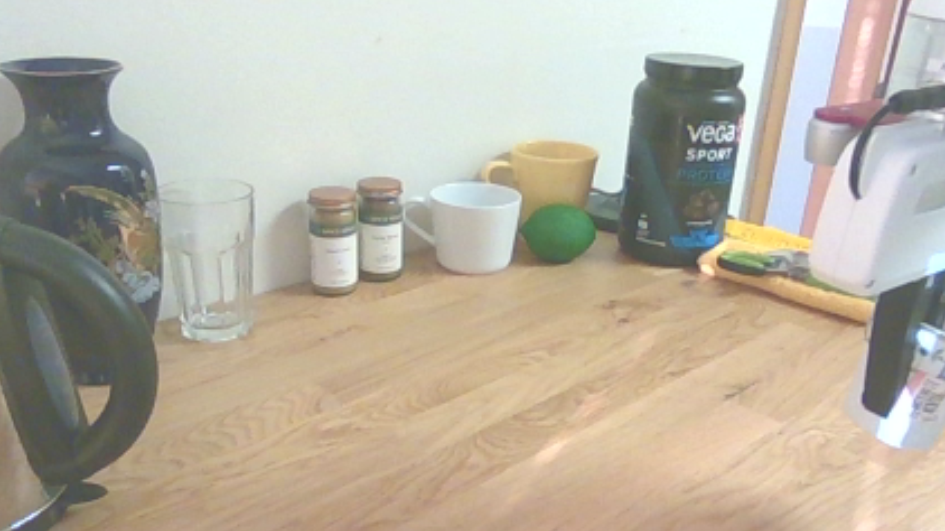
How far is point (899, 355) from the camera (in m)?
0.497
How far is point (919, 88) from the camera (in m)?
0.430
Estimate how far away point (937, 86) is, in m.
0.421
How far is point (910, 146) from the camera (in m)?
0.397
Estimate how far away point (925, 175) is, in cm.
40.8
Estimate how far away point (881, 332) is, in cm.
50.1
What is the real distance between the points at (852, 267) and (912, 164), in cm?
5.4
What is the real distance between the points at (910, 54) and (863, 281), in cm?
12.0
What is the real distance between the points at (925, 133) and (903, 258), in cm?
6.1
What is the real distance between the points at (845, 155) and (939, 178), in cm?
5.1
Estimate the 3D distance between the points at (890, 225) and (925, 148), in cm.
3.8
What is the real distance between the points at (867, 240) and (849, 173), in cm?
3.3
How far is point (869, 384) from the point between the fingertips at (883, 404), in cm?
1.8
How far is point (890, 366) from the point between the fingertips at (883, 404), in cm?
3.4
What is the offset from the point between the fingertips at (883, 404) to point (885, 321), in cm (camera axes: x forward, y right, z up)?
-3.2, -1.4, 5.0
